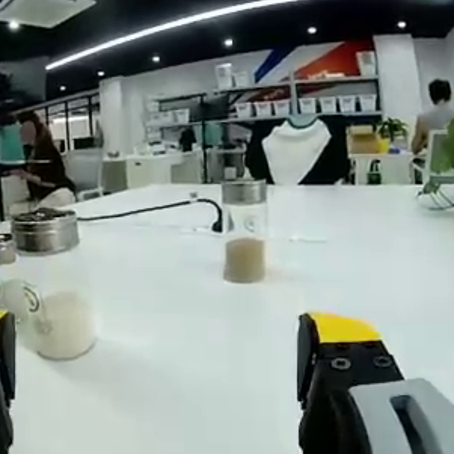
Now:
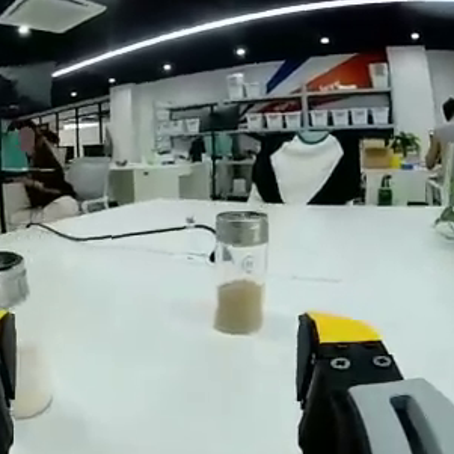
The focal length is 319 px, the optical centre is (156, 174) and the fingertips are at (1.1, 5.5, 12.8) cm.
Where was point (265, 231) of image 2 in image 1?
[264, 193]
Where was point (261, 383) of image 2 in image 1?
[267, 330]
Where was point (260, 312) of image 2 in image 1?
[263, 267]
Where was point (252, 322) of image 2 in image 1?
[257, 273]
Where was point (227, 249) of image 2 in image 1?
[229, 215]
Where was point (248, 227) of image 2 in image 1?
[249, 187]
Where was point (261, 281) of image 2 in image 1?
[263, 238]
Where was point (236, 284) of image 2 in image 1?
[240, 241]
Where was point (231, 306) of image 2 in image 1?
[237, 260]
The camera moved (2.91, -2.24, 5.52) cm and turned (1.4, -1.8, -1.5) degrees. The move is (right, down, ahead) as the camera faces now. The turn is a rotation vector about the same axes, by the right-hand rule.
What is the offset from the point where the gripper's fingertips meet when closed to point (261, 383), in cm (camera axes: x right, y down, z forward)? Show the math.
Match in image 1: (267, 330)
Lens distortion: too large to triangulate
Depth by eye ≈ 21.1 cm
Right of the camera ≈ 8.6 cm
Down from the camera ≈ 17.2 cm
From the fingertips = (right, down, depth) - fingertips = (8.6, 17.2, 21.1) - (1.1, 5.5, 12.8) = (7.5, 11.7, 8.3) cm
Would the fingertips close on that exact spot? no
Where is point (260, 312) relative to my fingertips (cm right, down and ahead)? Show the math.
Match in image 1: (263, 267)
Lens distortion: too large to triangulate
Depth by eye ≈ 30.2 cm
Right of the camera ≈ 10.9 cm
Down from the camera ≈ 14.6 cm
From the fingertips = (right, down, depth) - fingertips = (10.9, 14.6, 30.2) - (1.1, 5.5, 12.8) = (9.8, 9.1, 17.4) cm
Would the fingertips close on that exact spot? no
